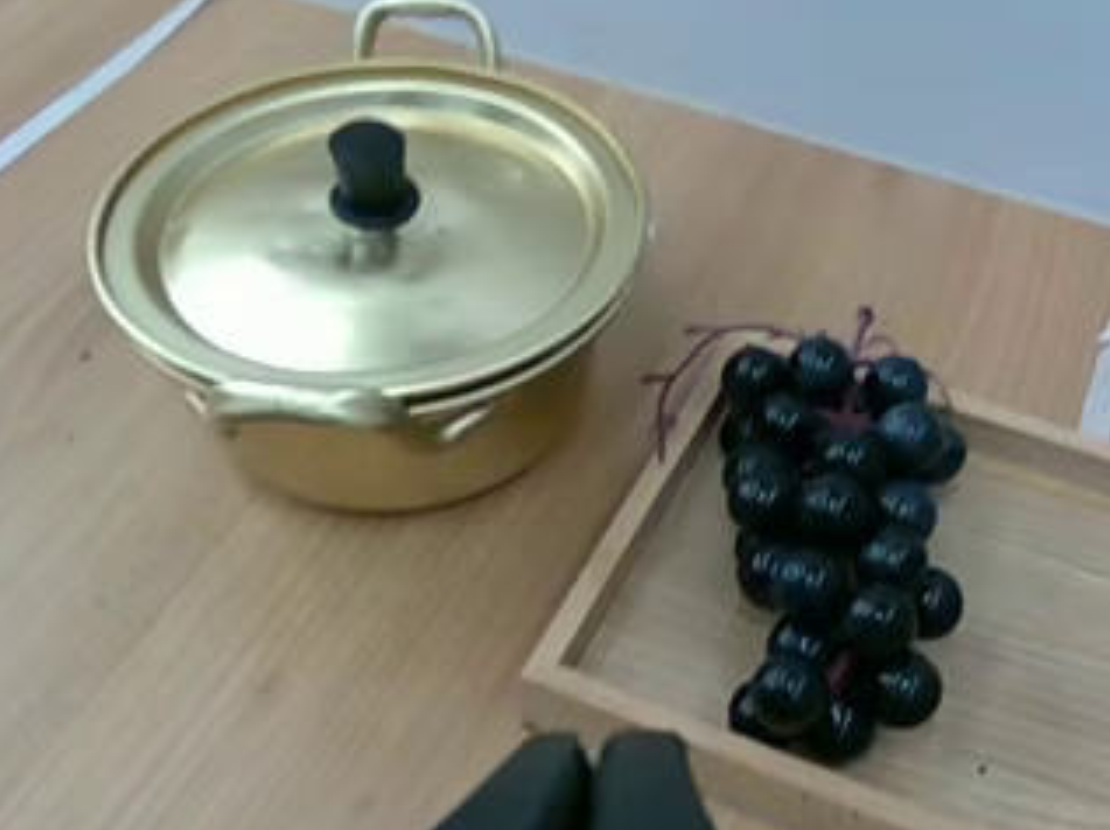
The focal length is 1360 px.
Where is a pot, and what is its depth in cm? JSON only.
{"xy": [376, 257], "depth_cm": 40.9}
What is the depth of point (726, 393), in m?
0.432
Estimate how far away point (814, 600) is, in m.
0.362
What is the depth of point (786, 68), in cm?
57.8
